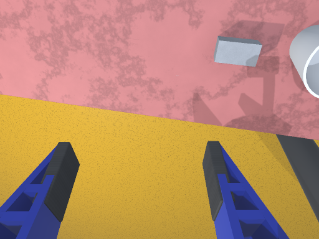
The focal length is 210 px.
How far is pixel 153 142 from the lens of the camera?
4.215 ft

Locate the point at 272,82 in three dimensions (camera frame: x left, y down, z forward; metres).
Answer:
(-0.185, -0.061, 0.351)

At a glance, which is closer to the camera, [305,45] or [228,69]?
[305,45]

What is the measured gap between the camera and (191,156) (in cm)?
129.4

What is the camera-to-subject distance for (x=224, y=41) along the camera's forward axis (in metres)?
0.302

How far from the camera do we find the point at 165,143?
1.274 m

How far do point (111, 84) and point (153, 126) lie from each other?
83.1cm

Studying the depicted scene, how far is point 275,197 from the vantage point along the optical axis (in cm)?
137.4

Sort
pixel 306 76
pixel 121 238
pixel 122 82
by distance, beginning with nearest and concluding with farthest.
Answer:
pixel 306 76
pixel 122 82
pixel 121 238

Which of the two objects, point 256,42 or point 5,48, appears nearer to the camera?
point 256,42

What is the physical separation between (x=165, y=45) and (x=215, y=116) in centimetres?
15.8

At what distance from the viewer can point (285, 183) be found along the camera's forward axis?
4.252 ft

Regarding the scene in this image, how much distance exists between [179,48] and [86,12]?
15.7 cm

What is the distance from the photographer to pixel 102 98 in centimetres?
42.0

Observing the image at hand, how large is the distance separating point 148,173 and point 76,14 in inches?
47.94

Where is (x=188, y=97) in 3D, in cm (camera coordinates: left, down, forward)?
(-5.3, -4.0, 38.9)

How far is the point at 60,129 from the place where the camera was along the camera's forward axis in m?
1.350
